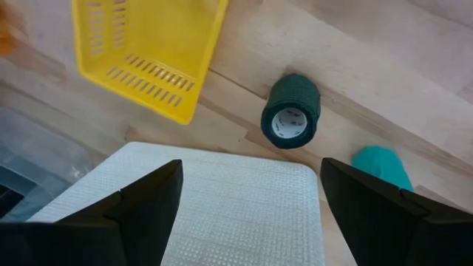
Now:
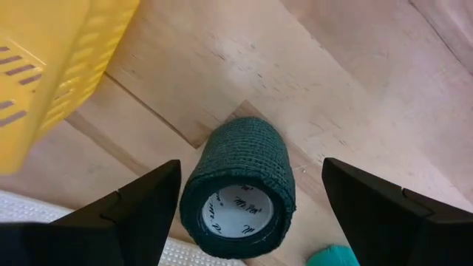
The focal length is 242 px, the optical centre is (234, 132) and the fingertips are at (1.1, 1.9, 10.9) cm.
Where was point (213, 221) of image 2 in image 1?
[278, 131]
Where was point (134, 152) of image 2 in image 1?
[232, 110]
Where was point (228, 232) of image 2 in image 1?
[286, 136]
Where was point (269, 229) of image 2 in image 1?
[305, 131]
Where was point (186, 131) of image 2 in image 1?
[257, 91]
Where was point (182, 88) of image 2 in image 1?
[250, 66]
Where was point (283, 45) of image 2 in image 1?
[302, 28]
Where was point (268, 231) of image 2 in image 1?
[305, 132]
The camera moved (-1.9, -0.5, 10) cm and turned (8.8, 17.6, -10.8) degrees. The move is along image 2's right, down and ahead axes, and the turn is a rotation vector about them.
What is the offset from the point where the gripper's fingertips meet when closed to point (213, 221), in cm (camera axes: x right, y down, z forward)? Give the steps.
Same point in image 1: (278, 131)
Lens distortion: small
With the camera's turn undone = (278, 131) rotated by (-8.8, -17.6, 10.8) degrees = (199, 170)
Disparity in y = 170 - 221 = -51 px
Pixels from centre = 170 - 132 = 38 px
Depth = (focal length * move down - pixels from centre * move ahead) / disparity = (242 * (-0.5) - 38 * 10) / (-51) = (-121 - 380) / (-51) = -501 / (-51) = 9.8 cm
Right of the camera = (x - centre x) * depth / focal length = (213 - 234) * 9.8 / 242 = -0.9 cm
Down from the camera = (y - centre y) * depth / focal length = (221 - 132) * 9.8 / 242 = 3.6 cm
From the fingertips = (right, down, depth) - fingertips = (-0.9, 3.6, 9.8) - (1.1, 1.9, 10.9) = (-2.0, 1.7, -1.1) cm
Between the fingers? maybe
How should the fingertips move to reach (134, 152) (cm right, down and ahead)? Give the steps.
Same point in image 1: (232, 110)
Lens distortion: small
With the camera's turn undone = (232, 110) rotated by (-8.8, -17.6, 10.8) degrees = (156, 140)
Disparity in x = 156 - 134 = 22 px
Pixels from centre = 156 - 234 = -78 px
Depth = (focal length * move right - pixels from centre * move ahead) / disparity = (242 * (-1.9) - (-78) * 10) / 22 = (-459.8 - (-780)) / 22 = 320.2 / 22 = 14.6 cm
Right of the camera = (x - centre x) * depth / focal length = (134 - 234) * 14.6 / 242 = -6.0 cm
Down from the camera = (y - centre y) * depth / focal length = (152 - 132) * 14.6 / 242 = 1.2 cm
From the fingertips = (right, down, depth) - fingertips = (-6.0, 1.2, 14.6) - (1.1, 1.9, 10.9) = (-7.1, -0.7, 3.7) cm
Between the fingers? no
